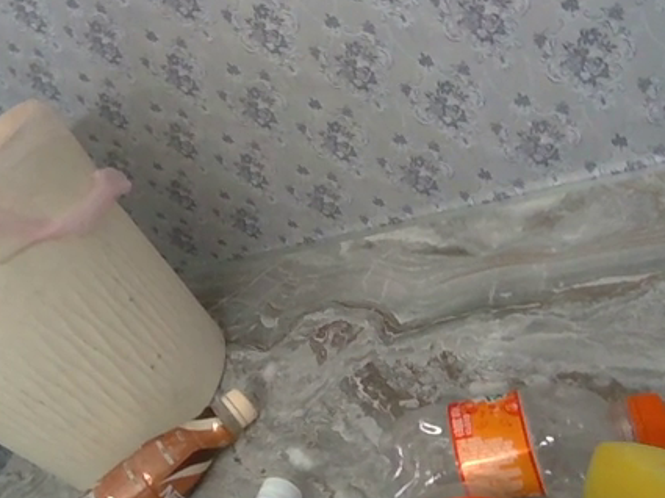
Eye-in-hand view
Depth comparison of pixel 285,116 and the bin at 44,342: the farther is pixel 285,116.
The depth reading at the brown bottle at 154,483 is 19 in.
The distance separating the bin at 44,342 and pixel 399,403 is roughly 11 in.
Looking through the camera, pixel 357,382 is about 20 in away.
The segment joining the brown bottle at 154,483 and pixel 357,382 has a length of 7 in.
